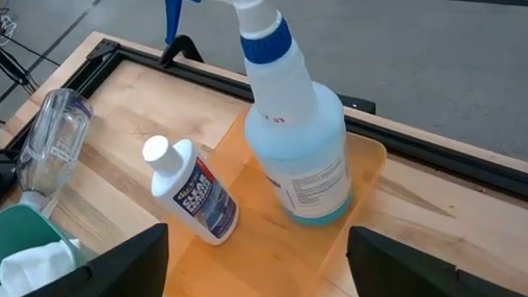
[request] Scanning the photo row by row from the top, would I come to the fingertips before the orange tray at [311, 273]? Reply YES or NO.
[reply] YES
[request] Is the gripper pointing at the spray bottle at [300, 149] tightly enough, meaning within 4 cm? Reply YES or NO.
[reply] NO
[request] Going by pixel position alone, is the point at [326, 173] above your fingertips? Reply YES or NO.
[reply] YES
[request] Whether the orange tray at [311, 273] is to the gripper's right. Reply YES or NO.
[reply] YES
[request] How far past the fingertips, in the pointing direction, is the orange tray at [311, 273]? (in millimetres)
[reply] 219 mm
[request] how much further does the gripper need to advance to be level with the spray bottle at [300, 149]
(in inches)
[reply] 6.7 in
